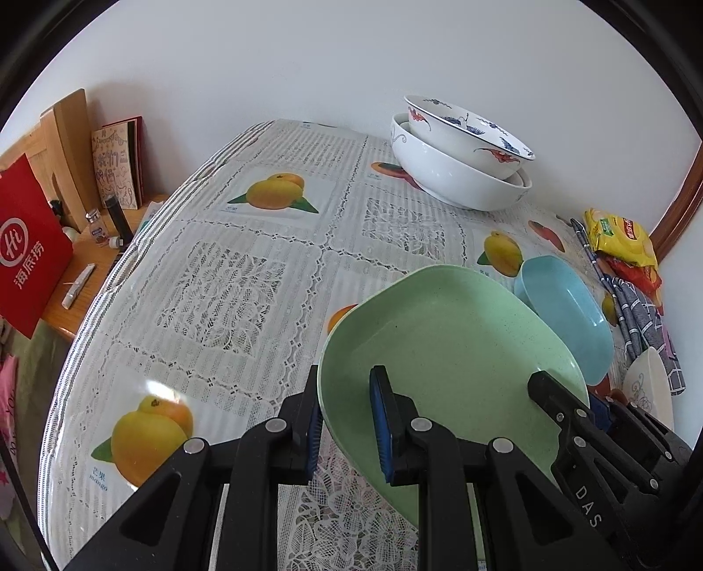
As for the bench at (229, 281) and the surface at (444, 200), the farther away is the surface at (444, 200).
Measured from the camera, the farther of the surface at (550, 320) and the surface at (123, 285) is the surface at (550, 320).
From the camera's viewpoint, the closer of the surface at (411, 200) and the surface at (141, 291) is the surface at (141, 291).
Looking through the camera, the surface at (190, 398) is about 130 mm away.
